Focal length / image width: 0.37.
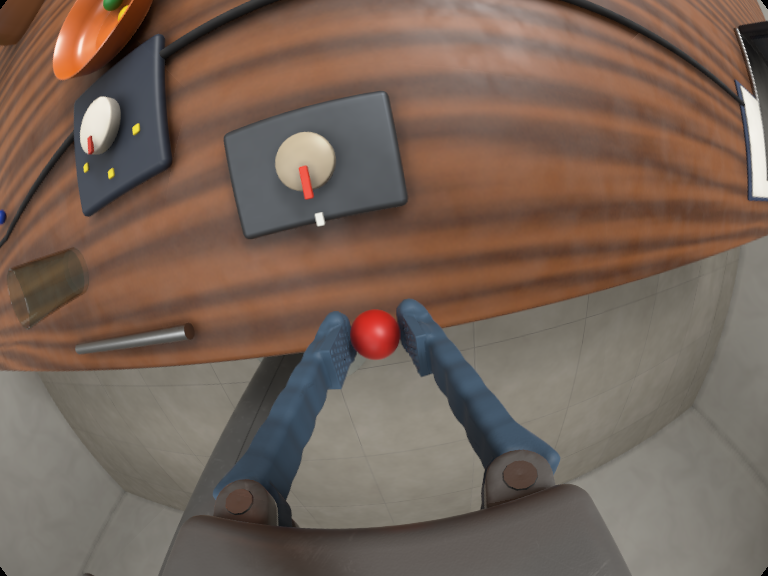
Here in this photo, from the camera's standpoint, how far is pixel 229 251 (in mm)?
232

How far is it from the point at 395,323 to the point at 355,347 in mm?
26

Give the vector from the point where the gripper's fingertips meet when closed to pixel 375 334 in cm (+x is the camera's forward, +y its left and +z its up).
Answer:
(-2.5, -0.1, 0.1)

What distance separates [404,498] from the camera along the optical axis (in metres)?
1.55

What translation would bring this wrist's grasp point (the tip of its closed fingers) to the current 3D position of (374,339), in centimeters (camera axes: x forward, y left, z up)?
(-2.5, 0.0, -0.2)

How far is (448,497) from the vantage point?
1.58 m

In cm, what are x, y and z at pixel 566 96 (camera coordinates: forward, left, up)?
(19.0, -17.4, 18.2)

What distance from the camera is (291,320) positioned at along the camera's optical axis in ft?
0.84

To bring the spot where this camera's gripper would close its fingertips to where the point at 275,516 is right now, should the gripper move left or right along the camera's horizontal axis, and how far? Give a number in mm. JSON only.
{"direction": "left", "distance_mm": 25}

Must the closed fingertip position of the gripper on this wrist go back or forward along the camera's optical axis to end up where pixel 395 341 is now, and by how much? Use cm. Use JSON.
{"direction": "back", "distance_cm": 1.9}

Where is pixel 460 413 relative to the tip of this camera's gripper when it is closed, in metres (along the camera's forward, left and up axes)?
(-0.074, -0.035, -0.023)

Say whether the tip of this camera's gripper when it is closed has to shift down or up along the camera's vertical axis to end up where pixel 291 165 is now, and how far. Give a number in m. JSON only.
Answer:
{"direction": "up", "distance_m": 0.111}

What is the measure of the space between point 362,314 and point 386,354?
0.086ft

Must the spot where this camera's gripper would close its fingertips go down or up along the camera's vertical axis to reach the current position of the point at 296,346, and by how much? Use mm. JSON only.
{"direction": "down", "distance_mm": 31}

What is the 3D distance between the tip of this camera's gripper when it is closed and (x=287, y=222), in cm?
11.2

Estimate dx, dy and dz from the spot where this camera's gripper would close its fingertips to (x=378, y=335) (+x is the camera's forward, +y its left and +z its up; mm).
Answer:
(-25, -2, 0)

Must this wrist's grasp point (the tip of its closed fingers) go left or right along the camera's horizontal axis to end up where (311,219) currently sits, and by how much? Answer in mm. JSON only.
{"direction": "left", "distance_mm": 51}

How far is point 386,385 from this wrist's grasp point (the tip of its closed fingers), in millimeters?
1098

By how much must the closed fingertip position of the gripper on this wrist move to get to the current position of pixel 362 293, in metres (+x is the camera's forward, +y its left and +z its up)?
(0.075, 0.014, 0.021)

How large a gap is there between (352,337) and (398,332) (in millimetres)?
26
